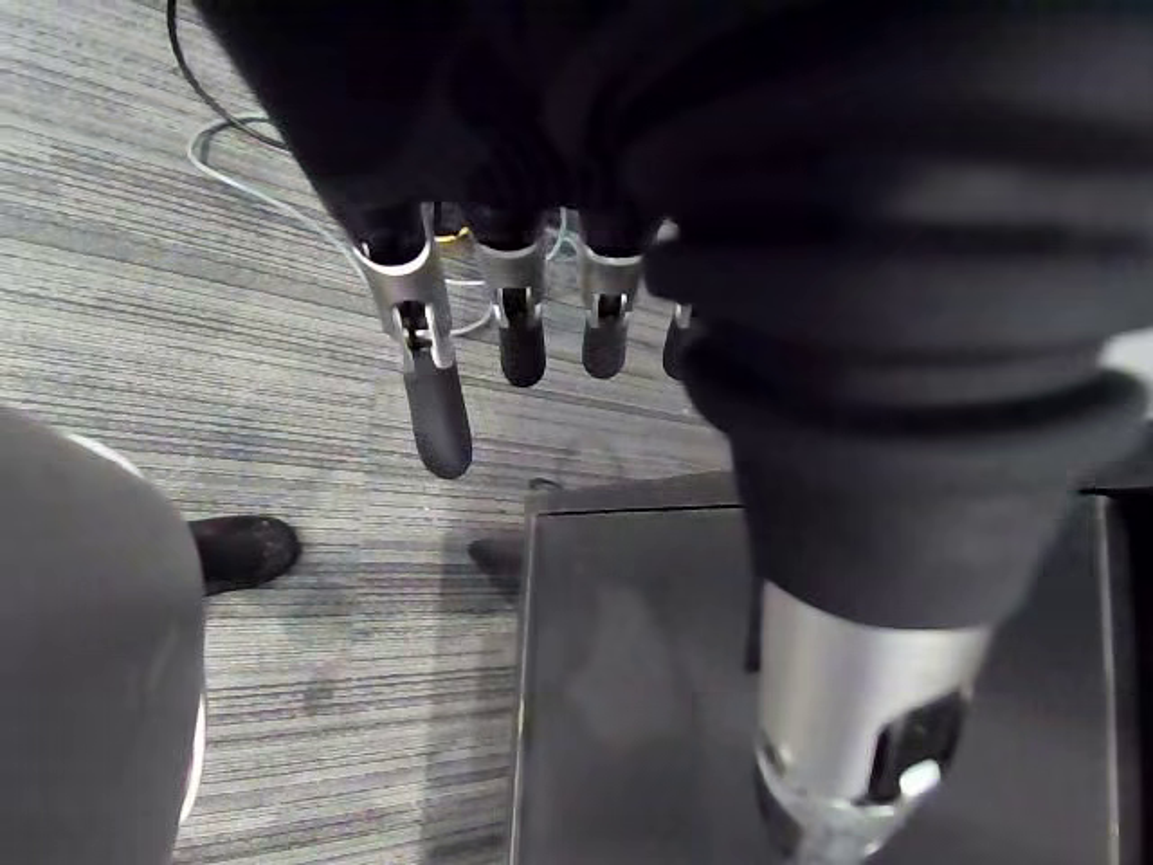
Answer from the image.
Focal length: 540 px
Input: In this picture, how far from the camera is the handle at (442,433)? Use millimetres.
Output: 145 mm
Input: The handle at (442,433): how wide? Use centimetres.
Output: 1.5 cm
